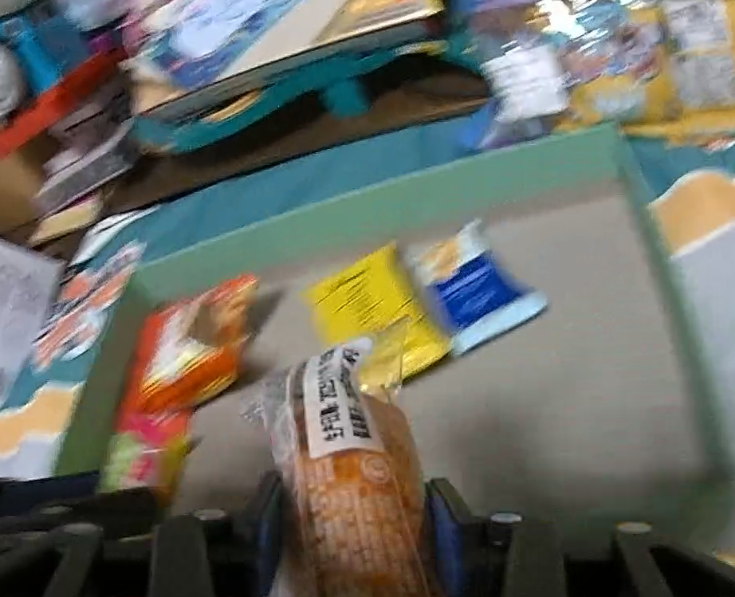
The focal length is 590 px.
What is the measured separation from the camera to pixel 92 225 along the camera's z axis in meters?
0.69

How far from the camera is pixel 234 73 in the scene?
1.698ft

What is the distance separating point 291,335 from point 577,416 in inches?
7.96

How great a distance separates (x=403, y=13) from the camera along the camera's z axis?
1.521ft

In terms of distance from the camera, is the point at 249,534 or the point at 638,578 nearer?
the point at 638,578

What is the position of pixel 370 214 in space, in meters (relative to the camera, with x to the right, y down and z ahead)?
(0.002, -0.057, 0.397)

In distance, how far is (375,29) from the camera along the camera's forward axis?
0.48 metres

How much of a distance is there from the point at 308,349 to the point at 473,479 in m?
0.15

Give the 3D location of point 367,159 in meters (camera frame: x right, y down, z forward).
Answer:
(0.000, -0.124, 0.519)

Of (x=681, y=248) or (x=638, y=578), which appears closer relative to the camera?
(x=638, y=578)

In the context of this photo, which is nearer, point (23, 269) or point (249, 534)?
point (249, 534)

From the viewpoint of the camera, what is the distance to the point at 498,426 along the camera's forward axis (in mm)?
294

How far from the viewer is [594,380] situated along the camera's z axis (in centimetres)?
28.7

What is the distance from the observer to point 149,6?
55.1cm

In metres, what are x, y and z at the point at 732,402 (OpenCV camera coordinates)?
(0.177, 0.047, 0.245)

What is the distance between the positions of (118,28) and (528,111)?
1.793 feet

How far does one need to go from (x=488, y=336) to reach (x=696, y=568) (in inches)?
9.85

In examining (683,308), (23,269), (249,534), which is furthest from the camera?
(23,269)

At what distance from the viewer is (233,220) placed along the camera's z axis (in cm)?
55.0

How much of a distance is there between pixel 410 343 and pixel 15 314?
631 mm

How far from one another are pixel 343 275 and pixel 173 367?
0.406ft

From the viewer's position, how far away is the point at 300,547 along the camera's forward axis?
116mm

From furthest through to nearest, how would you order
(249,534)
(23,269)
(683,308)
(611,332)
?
(23,269), (611,332), (683,308), (249,534)
